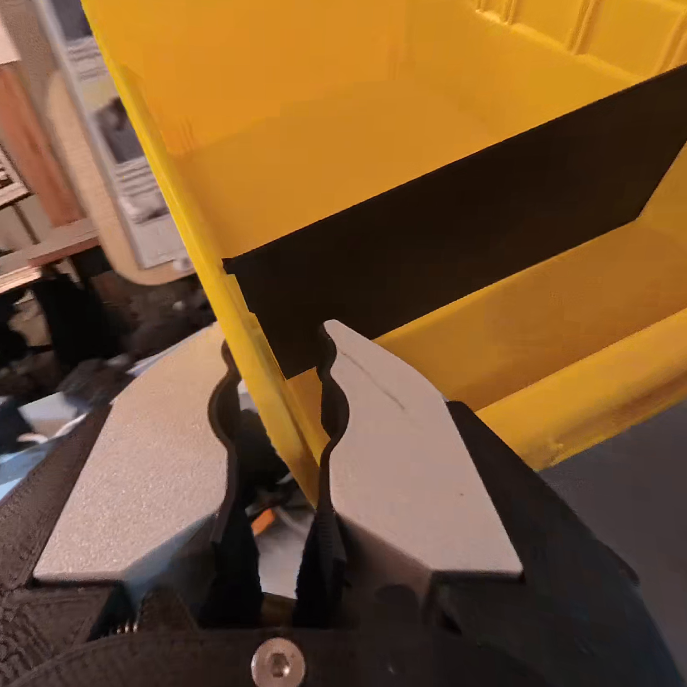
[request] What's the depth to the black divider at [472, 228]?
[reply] About 18.4 cm.
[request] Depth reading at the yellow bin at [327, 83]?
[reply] That's 31.6 cm.
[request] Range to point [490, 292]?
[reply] Depth: 21.6 cm.
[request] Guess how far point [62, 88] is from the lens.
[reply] That's 42.4 cm.
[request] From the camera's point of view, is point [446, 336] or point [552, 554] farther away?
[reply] My answer is point [446, 336].
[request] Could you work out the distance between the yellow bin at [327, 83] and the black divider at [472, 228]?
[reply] The distance is about 19.8 cm.
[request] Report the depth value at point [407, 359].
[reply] Close to 19.9 cm.
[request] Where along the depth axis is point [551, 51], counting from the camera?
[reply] Maybe 24.4 cm.
